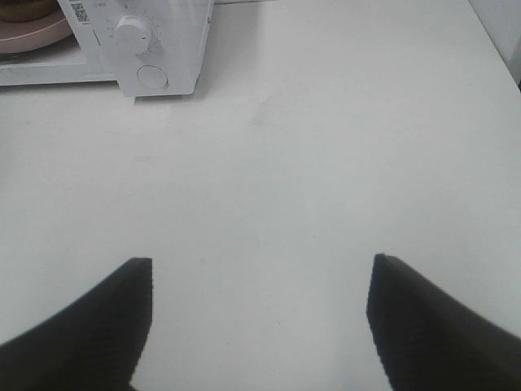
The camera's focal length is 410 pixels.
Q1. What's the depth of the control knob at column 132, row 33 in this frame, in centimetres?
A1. 42.4 centimeters.

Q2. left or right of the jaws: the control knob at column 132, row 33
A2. Left.

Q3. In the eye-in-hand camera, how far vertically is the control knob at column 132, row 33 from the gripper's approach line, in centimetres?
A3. Up by 6.2 centimeters.

